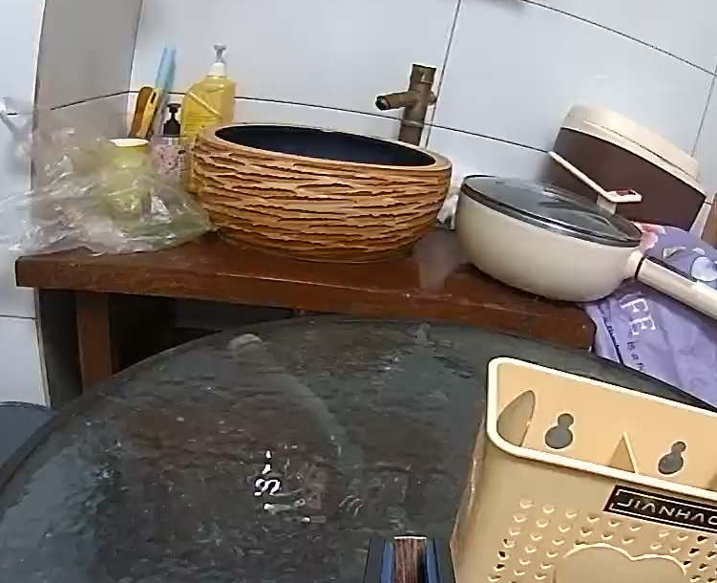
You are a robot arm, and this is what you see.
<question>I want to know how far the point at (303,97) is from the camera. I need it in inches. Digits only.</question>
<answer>42.8</answer>
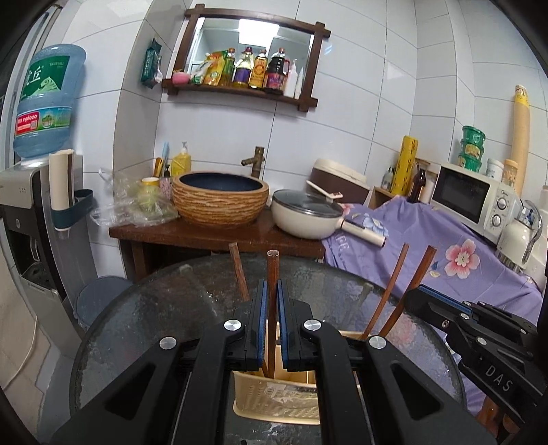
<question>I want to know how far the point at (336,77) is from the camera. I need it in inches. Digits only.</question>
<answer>35.0</answer>
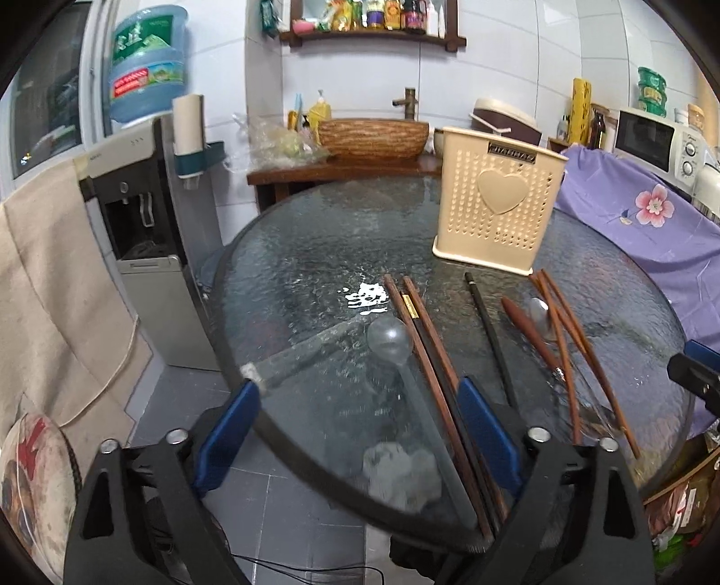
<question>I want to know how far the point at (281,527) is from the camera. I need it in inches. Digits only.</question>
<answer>22.4</answer>
